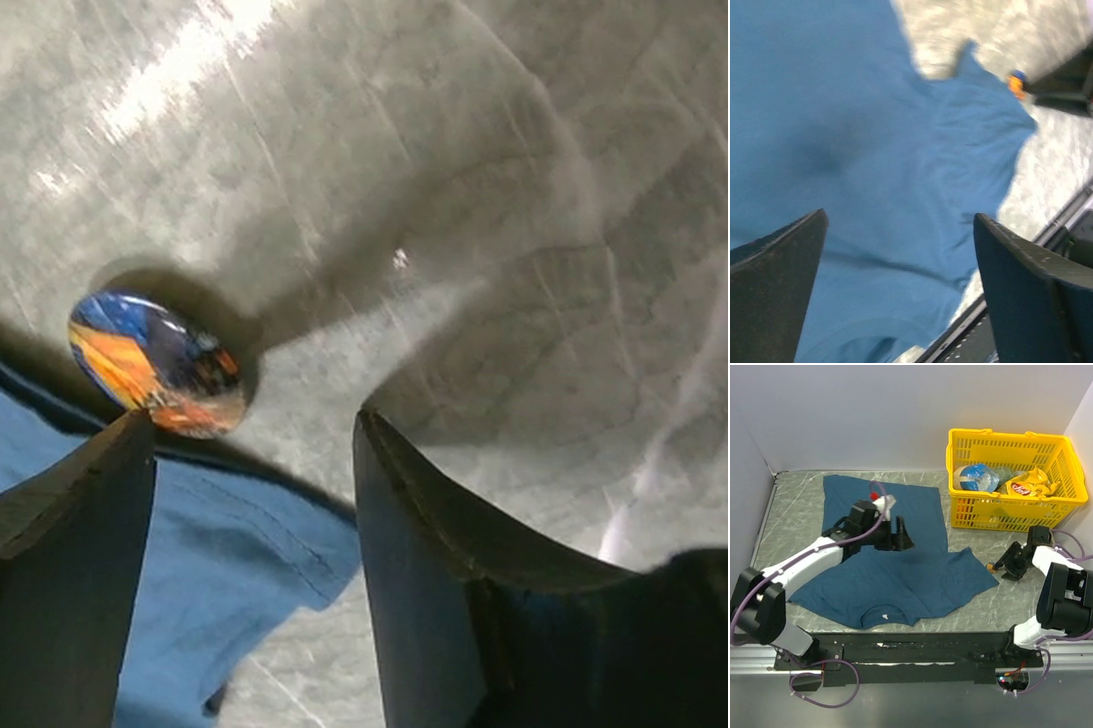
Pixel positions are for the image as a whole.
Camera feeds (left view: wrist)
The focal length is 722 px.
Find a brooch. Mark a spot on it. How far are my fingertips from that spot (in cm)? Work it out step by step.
Where the fingertips would meet: pixel (252, 430), depth ≈ 14.9 cm
Brooch: pixel (158, 365), depth ≈ 15.2 cm
Ahead = object depth - fingertip depth = 15.2 - 14.9 = 0.3 cm
Right of the fingertips ≈ -2.0 cm
Down from the fingertips ≈ -1.3 cm
Straight-line distance = sqrt(ahead^2 + right^2 + down^2) = sqrt(0.3^2 + (-2.0)^2 + (-1.3)^2) = 2.4 cm
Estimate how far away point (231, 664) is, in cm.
22.6
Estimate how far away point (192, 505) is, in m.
0.184
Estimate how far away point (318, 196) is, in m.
0.123
